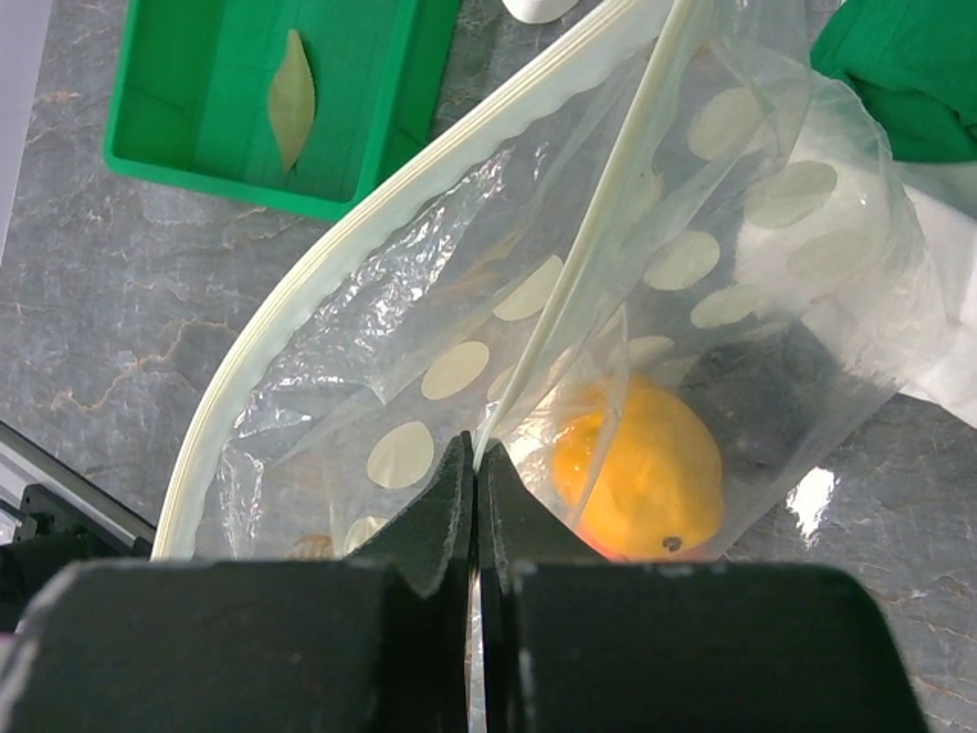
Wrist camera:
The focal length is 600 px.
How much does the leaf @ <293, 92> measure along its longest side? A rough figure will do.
4 in.

